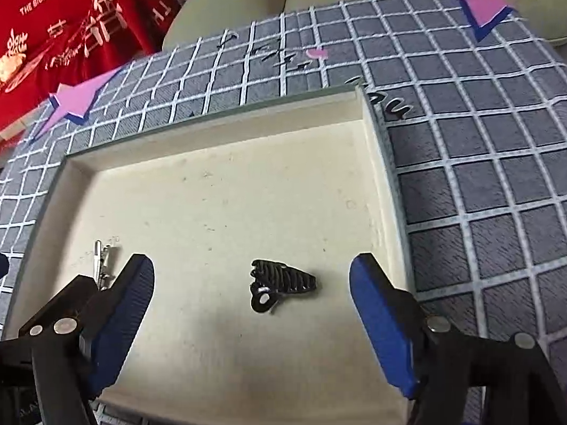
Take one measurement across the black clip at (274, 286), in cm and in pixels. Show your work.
Physical span: about 3.8 cm
Endpoints: (250, 286), (317, 288)
Span in pixels = sqrt((317 - 250)^2 + (288 - 286)^2) = 67 px
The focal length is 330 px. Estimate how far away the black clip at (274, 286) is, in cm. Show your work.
Depth = focal length * physical span / span in pixels = 330 * 3.8 / 67 = 18.7 cm
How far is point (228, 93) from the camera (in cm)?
31.7
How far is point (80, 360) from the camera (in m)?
0.065
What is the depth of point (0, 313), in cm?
25.2
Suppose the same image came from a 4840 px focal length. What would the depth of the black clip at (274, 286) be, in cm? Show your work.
Depth = focal length * physical span / span in pixels = 4840 * 3.8 / 67 = 274.5 cm
